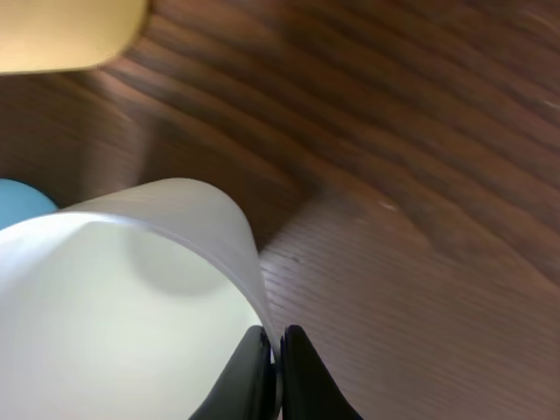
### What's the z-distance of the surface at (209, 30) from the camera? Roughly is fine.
14 centimetres, roughly.

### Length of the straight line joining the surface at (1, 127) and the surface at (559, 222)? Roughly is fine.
That's roughly 24 centimetres.

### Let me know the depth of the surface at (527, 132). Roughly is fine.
Looks like 15 centimetres.

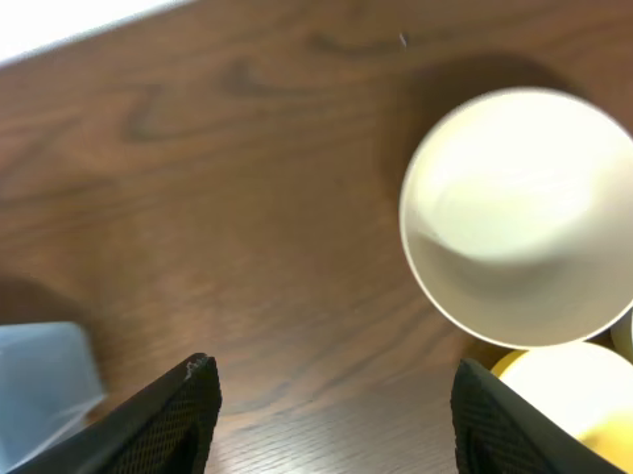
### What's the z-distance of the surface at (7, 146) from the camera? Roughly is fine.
36 centimetres, roughly.

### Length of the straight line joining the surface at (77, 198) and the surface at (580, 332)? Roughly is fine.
That's roughly 39 centimetres.

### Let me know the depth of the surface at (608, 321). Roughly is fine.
Looks like 26 centimetres.

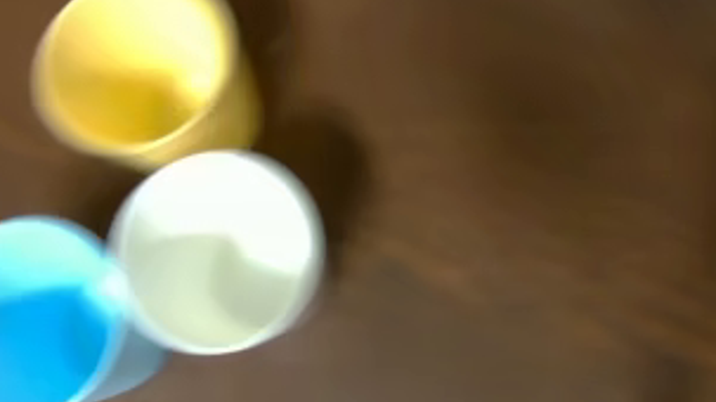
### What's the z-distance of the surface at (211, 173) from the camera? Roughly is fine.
34 centimetres, roughly.

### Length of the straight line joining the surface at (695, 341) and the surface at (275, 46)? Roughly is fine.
That's roughly 26 centimetres.

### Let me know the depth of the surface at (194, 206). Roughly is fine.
Looks like 35 centimetres.

